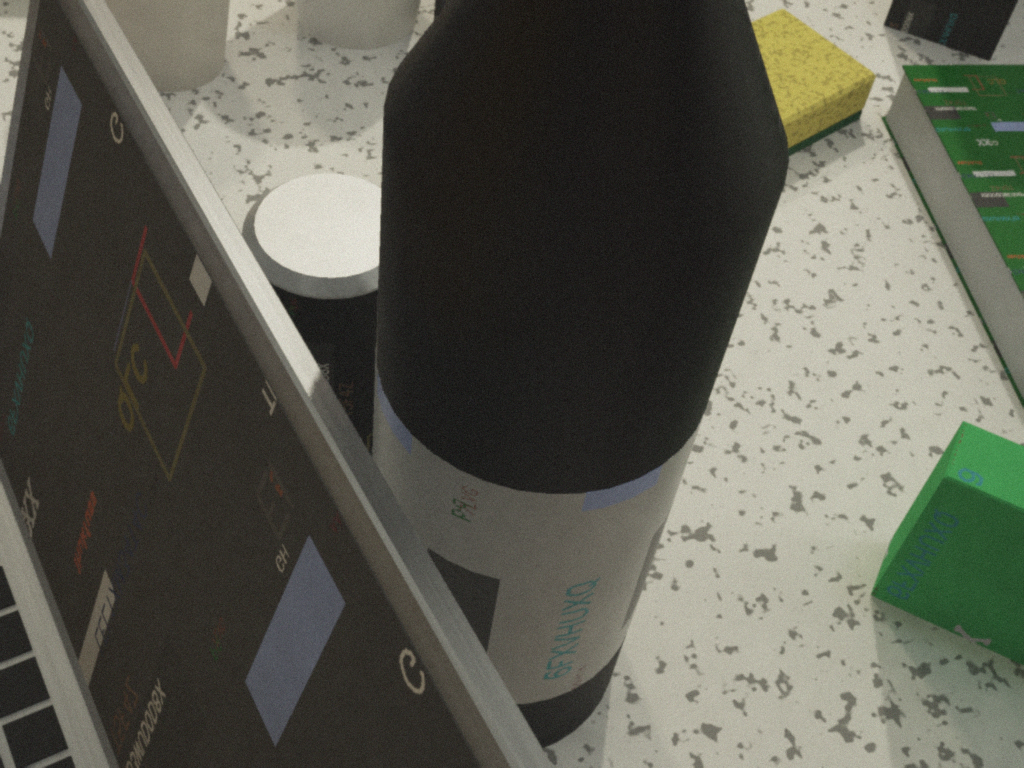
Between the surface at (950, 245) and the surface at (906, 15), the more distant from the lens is the surface at (906, 15).
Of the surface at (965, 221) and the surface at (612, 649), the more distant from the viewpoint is the surface at (965, 221).
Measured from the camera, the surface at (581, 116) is 9.4 inches away.
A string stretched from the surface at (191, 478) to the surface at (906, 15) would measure 21.2 inches.
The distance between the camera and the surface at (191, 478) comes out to 12.8 inches.
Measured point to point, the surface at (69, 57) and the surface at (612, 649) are 9.4 inches apart.
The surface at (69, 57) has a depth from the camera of 14.3 inches.
